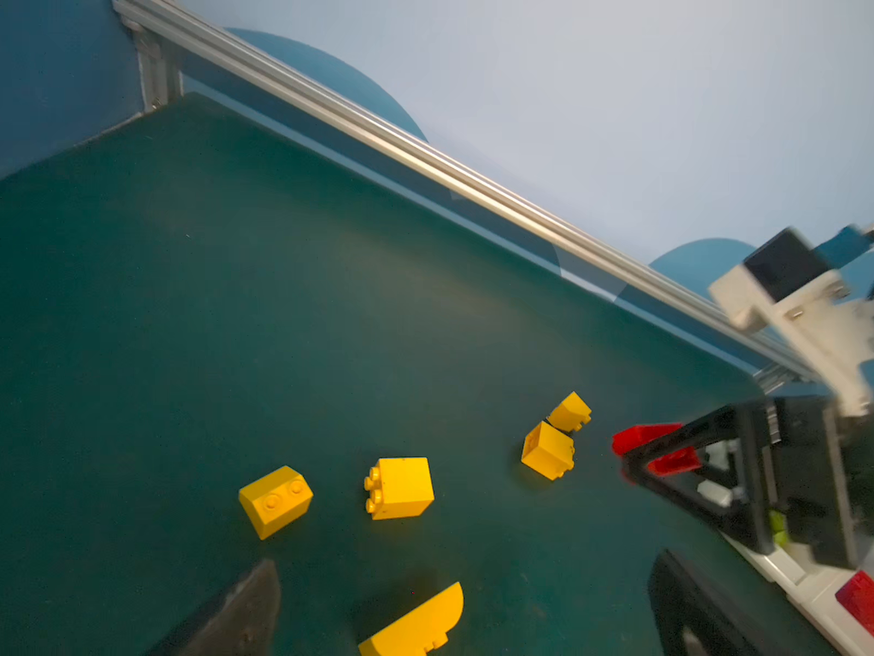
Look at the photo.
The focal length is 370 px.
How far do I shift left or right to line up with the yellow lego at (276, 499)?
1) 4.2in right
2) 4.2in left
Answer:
2)
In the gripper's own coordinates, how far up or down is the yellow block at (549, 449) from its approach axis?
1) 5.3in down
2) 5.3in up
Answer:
1)
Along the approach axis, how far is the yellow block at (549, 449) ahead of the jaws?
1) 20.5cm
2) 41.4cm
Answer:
1)
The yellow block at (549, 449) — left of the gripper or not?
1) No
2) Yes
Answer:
1)
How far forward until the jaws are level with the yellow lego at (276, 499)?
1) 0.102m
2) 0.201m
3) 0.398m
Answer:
1)
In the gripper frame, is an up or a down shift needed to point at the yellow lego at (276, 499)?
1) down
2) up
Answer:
1)
